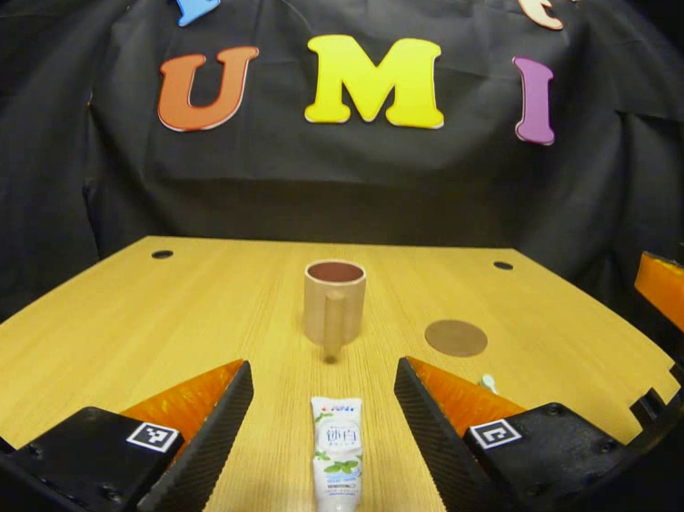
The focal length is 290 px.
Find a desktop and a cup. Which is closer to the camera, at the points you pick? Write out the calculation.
Desktop: at (138, 325), depth: about 32.8 cm
Cup: at (333, 302), depth: about 28.5 cm
Compare the depths: 28.5 < 32.8
Closer: cup
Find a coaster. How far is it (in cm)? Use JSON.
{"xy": [456, 338], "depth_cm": 34.9}
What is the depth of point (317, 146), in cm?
65.2
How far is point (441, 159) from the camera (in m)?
0.640
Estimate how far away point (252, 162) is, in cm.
66.7
